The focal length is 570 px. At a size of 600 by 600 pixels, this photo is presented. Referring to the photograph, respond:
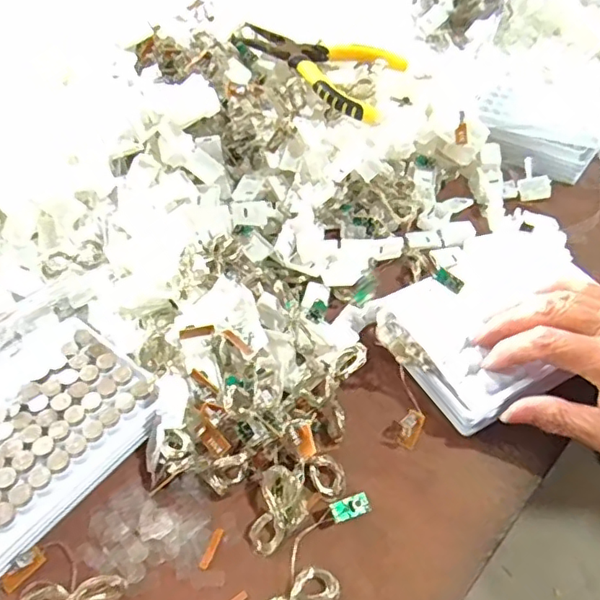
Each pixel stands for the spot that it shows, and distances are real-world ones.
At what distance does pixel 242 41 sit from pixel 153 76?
114 millimetres

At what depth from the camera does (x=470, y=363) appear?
34.1 cm

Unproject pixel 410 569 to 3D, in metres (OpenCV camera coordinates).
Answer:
(0.058, 0.140, 0.295)

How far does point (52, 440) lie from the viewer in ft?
1.018

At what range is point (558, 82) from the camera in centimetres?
59.0

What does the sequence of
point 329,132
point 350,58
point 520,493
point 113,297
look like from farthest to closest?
1. point 350,58
2. point 329,132
3. point 113,297
4. point 520,493

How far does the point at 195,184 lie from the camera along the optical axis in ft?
1.424

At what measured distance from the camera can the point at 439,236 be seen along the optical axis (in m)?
0.466

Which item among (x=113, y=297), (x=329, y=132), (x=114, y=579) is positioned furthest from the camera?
(x=329, y=132)

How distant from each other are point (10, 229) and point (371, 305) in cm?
26.3

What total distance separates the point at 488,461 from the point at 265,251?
0.210 metres

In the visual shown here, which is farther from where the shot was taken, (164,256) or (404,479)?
(164,256)

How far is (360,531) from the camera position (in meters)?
0.306

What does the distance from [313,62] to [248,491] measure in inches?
14.64

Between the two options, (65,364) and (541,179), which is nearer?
(65,364)

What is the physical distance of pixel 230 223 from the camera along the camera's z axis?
16.87 inches

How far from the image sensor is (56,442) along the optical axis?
31.0cm

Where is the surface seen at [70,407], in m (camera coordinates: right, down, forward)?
(-0.131, 0.061, 0.324)

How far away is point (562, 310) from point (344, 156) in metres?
0.235

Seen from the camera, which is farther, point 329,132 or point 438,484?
point 329,132

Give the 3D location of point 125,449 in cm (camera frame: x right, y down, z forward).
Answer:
(-9.9, 8.5, 32.4)

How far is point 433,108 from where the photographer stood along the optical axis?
50.6 cm

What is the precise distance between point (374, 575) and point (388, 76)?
1.354 ft
